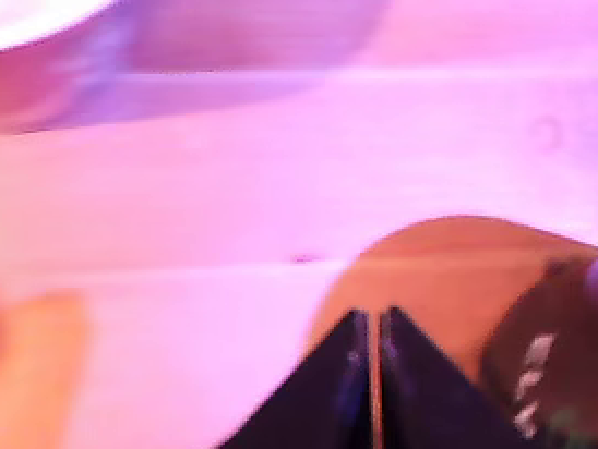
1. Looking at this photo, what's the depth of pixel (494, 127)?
10.0 inches
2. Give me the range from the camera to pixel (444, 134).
9.9 inches
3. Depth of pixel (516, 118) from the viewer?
10.0 inches
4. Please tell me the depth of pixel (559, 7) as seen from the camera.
10.3 inches
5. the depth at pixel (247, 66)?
9.7 inches
